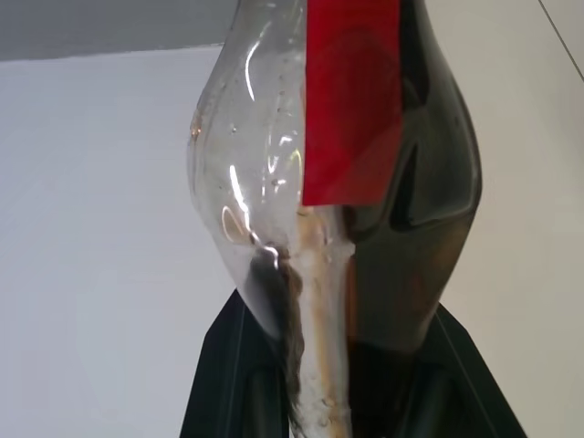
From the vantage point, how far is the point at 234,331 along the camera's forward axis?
69 millimetres

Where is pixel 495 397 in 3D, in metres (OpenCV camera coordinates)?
(0.035, 0.030, 0.060)

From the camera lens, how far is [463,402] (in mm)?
60

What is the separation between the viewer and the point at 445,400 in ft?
0.207

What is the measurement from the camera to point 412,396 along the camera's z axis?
0.067 metres

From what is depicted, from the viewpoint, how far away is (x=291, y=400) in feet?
0.210

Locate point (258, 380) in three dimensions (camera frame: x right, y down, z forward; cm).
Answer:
(-0.6, 2.8, 6.1)

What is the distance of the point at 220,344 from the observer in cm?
6.7

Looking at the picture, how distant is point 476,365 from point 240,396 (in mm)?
43

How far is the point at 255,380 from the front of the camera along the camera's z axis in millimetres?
61

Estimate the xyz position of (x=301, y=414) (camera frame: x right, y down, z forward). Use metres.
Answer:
(0.002, 0.035, 0.064)

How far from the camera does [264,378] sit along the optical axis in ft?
0.202

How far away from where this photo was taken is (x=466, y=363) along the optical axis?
0.065m
